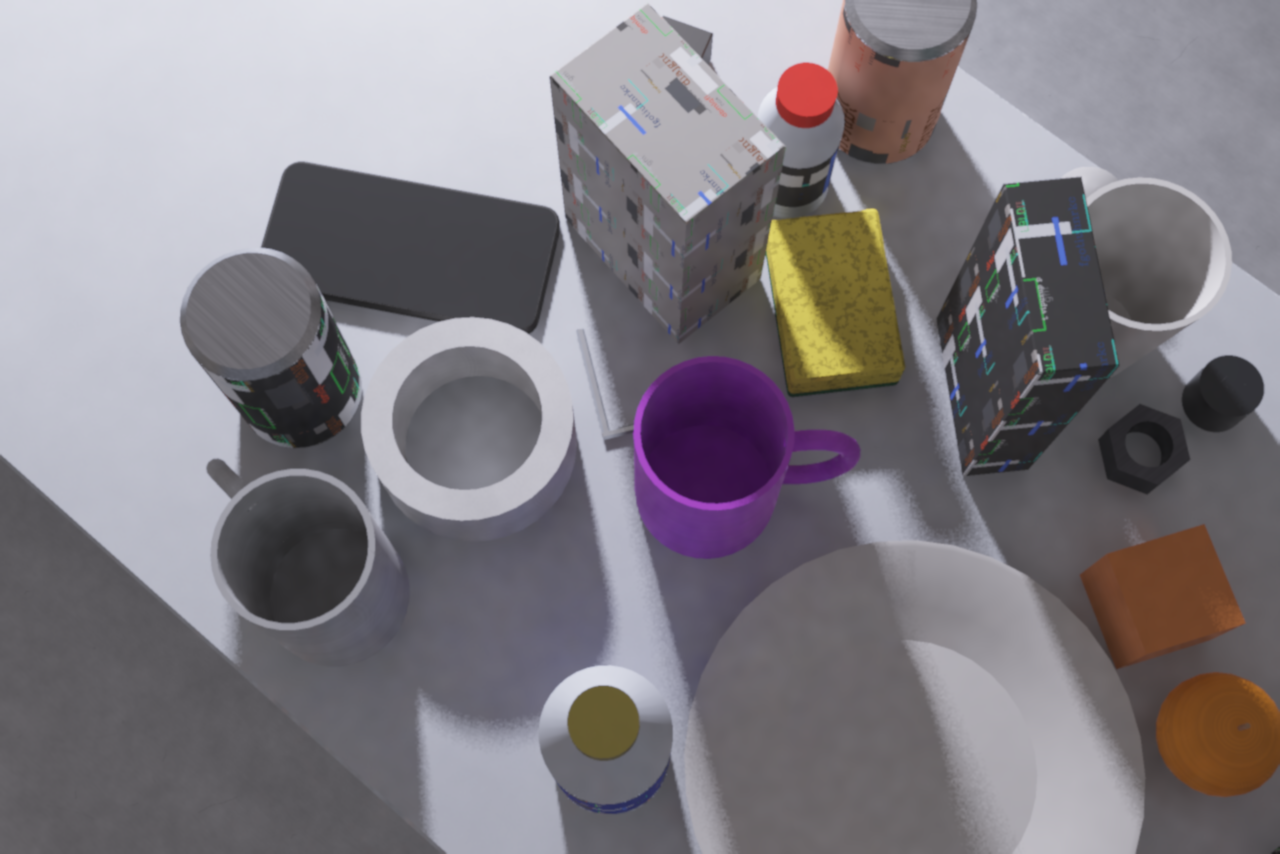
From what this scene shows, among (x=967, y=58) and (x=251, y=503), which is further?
(x=967, y=58)

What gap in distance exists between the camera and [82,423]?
33.69 inches

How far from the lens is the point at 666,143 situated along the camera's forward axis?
2.383ft

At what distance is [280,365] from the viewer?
738 millimetres

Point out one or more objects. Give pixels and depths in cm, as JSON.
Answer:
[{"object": "cube", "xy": [1161, 596], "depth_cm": 77.6}, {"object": "nut", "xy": [1160, 432], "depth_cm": 84.0}]

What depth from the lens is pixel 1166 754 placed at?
0.775m

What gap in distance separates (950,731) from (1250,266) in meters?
1.005

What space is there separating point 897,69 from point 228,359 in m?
0.354

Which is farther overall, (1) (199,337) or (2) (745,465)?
(2) (745,465)

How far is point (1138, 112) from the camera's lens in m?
1.686

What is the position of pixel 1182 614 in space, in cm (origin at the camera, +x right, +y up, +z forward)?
(26.2, -9.0, 77.3)

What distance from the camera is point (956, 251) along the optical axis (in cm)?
88.4

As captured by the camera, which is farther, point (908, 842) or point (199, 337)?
point (908, 842)

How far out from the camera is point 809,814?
2.601ft

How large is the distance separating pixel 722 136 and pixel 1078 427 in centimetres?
26.9

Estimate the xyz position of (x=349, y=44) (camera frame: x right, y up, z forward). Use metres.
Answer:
(-0.167, 0.220, 0.921)

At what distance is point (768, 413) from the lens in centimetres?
78.1

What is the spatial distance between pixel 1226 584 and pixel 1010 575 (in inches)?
4.03
